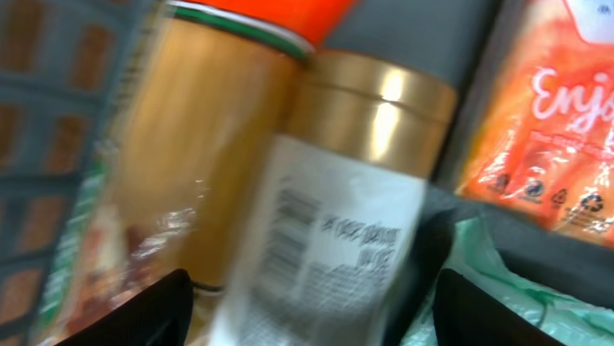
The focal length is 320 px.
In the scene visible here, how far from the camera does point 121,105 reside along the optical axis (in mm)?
140

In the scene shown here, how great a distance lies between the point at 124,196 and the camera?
0.339 feet

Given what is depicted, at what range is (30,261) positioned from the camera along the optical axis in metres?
0.140

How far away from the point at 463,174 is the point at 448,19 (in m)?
0.059

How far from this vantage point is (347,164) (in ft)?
0.259

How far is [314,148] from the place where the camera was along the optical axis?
0.082 metres

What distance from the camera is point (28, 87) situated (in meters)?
0.113

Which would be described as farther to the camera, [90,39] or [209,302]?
[90,39]

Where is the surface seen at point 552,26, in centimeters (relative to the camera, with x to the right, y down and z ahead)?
(6.4, -3.8, 8.2)

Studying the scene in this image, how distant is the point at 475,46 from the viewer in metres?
0.109

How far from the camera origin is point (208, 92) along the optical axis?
0.096 m

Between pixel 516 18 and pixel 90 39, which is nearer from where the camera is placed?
pixel 516 18

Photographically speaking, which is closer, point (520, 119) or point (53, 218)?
point (520, 119)

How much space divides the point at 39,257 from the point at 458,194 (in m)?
0.176

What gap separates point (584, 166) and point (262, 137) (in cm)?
8.8

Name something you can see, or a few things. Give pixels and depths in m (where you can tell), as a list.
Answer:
- pale green bag (483, 281)
- orange packet (550, 105): 0.083 m
- orange-capped container (258, 13): 0.093 m
- jar (337, 193): 0.079 m

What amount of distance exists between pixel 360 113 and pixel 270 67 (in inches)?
1.34

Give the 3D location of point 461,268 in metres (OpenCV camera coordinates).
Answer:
(0.047, 0.029, 0.096)
